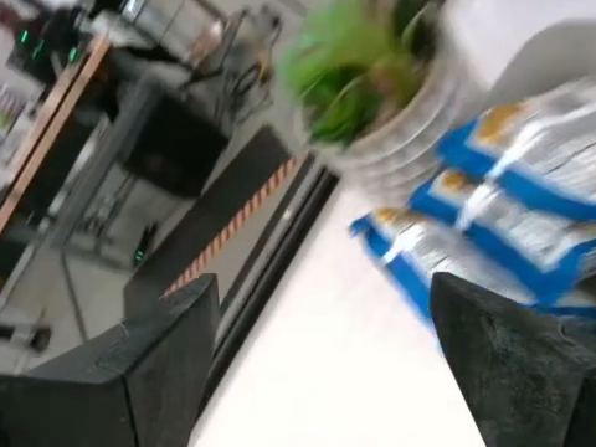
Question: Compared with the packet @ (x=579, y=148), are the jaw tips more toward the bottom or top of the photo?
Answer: bottom

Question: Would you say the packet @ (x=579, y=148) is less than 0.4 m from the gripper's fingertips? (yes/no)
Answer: yes

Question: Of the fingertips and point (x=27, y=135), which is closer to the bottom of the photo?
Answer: the fingertips

